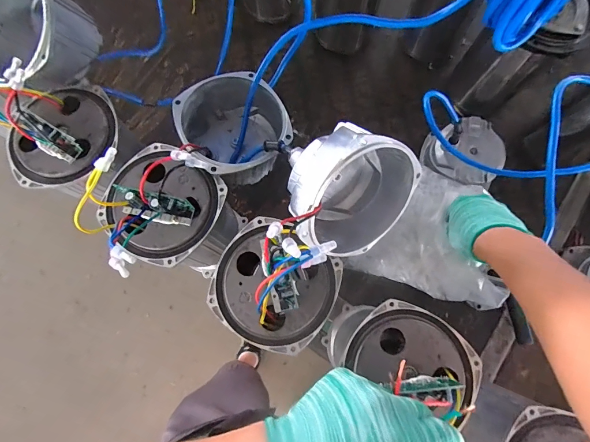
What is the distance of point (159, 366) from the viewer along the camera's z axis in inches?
52.94

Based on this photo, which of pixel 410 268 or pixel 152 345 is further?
pixel 152 345

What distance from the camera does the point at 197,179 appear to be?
0.379 metres

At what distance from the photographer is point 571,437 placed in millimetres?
309

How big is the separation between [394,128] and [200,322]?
1.049m

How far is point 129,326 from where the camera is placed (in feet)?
4.498

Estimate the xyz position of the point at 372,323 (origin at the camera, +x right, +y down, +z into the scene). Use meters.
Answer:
(0.082, 0.109, 0.341)

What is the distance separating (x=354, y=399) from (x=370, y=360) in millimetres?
102

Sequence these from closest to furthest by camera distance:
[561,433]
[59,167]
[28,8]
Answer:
[561,433] → [59,167] → [28,8]

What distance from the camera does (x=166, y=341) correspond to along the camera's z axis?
1.329 meters

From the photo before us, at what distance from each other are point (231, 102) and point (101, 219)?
0.806ft

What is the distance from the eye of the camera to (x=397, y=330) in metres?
0.337

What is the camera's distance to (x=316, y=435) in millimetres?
229

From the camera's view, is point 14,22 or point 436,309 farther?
point 436,309

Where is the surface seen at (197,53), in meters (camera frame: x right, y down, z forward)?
(-0.220, -0.380, 0.727)

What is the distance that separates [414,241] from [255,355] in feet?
2.932

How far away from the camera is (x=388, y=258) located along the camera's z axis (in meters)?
0.545

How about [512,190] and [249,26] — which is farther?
[249,26]

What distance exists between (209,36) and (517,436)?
871 mm

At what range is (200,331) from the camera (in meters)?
1.289

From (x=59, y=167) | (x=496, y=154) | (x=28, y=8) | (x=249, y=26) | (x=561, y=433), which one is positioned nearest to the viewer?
(x=561, y=433)

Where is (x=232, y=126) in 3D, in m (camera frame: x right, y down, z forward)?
(-0.092, -0.139, 0.474)

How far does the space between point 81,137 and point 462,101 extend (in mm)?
653
